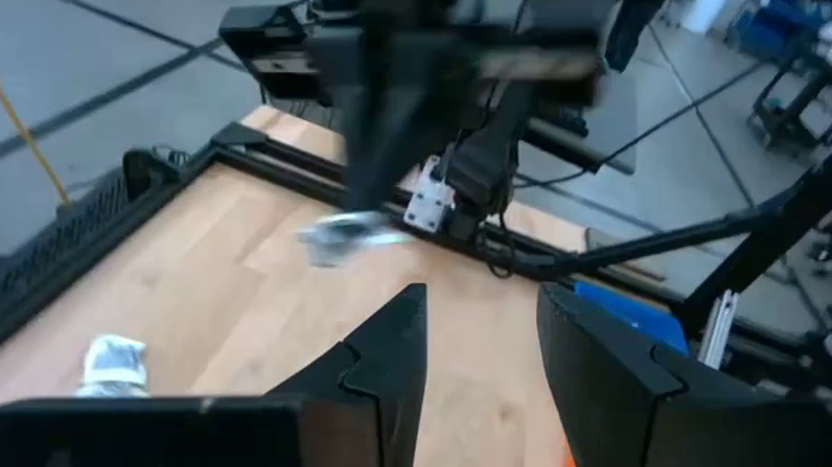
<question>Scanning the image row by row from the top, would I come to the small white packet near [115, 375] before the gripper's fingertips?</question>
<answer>no</answer>
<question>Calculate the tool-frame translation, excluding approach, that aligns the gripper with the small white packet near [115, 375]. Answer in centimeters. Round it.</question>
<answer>29 left, 21 down</answer>
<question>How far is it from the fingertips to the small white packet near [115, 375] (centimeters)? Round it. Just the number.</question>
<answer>42</answer>
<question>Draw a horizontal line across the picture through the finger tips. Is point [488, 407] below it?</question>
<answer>yes</answer>
